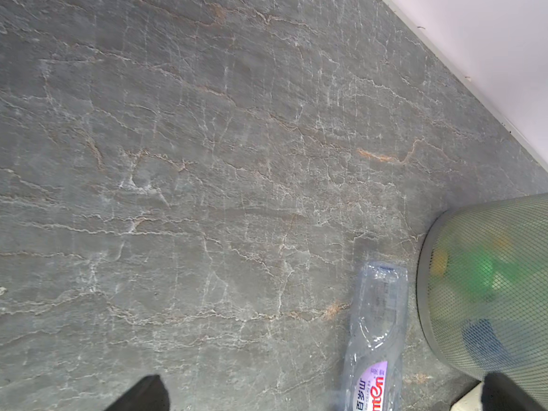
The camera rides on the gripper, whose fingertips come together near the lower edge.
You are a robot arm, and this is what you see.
The remaining forward travel before the fingers are even with the bottle located at <373, 360> is 15 centimeters.
For the fingers to line up with the bottle located at <373, 360>, the hand should shift 5 centimeters right.
